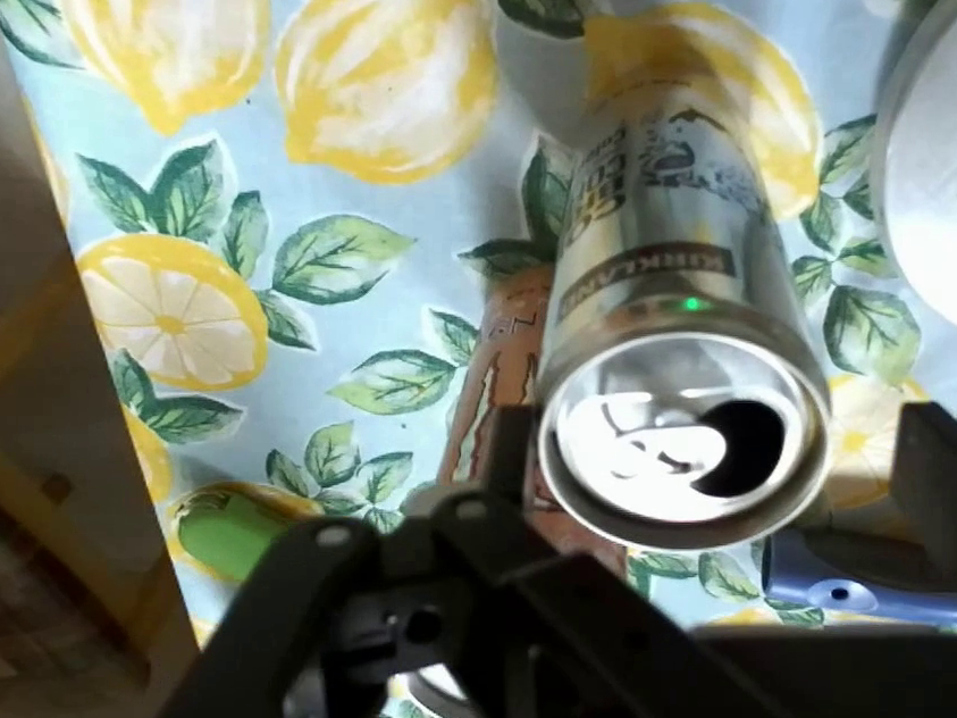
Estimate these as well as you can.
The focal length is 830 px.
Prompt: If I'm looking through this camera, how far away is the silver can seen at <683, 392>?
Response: about 0.147 m

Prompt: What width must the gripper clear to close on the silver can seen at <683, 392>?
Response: about 0.047 m

